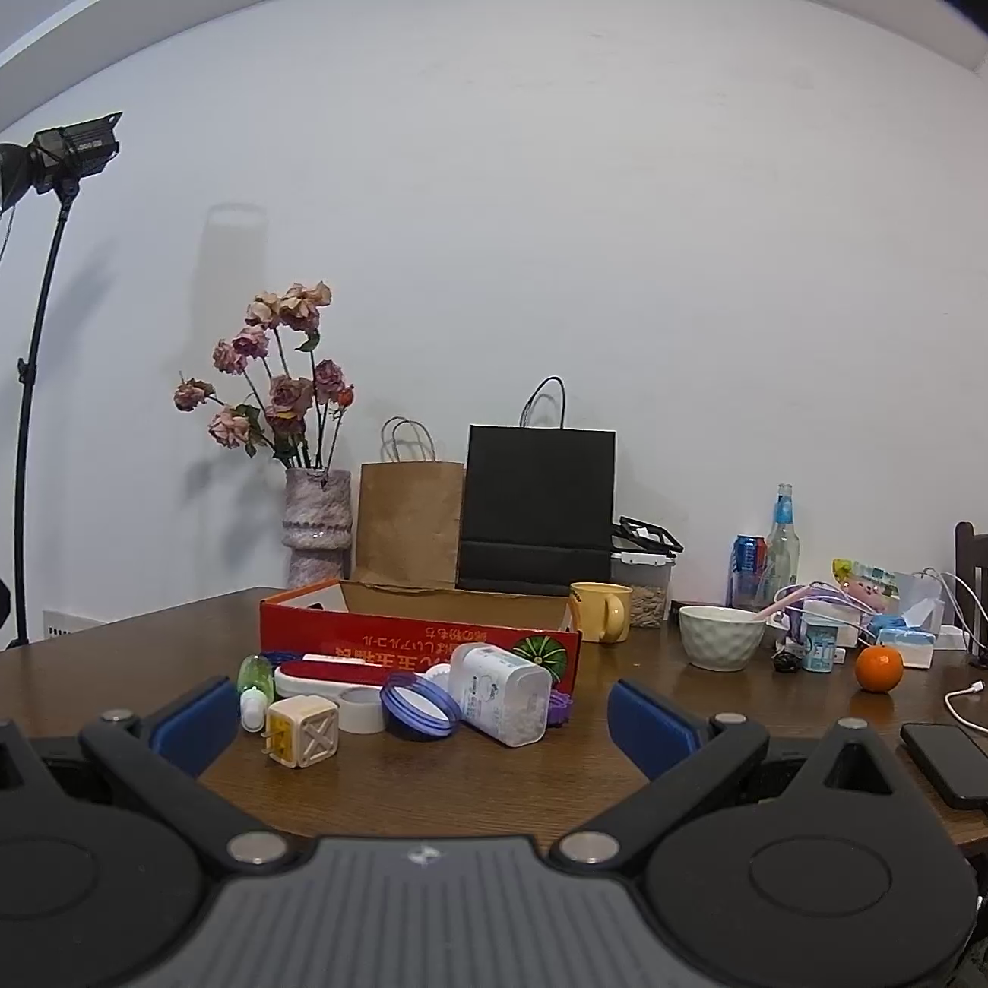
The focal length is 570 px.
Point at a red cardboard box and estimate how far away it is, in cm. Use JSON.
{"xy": [388, 625], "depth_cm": 55.4}
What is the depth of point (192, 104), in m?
1.181
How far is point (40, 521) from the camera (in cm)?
135.8
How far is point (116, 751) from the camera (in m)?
0.073
